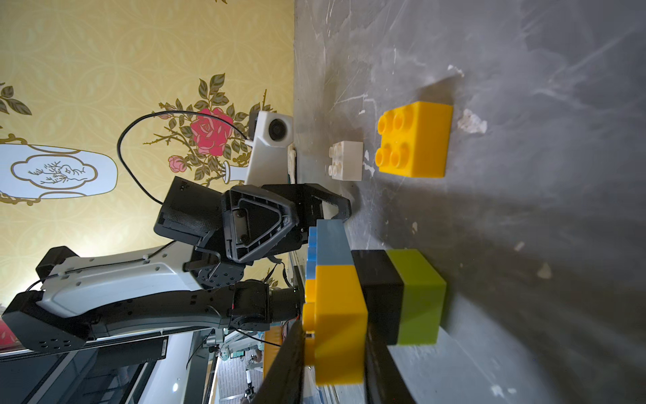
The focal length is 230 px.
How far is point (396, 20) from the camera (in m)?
0.140
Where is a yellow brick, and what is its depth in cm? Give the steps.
Position in the image: (414, 128)
Endpoints: (381, 135), (448, 143)
Span in the image = √((448 - 381)² + (143 - 135)²) = 67 px
Physical span ≈ 3.2 cm
Depth = focal length · physical span / span in the image = 230 · 3.2 / 67 = 11.0 cm
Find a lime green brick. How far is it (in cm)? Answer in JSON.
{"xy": [425, 285], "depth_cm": 10.1}
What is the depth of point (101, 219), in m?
0.637
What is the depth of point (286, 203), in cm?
18.7
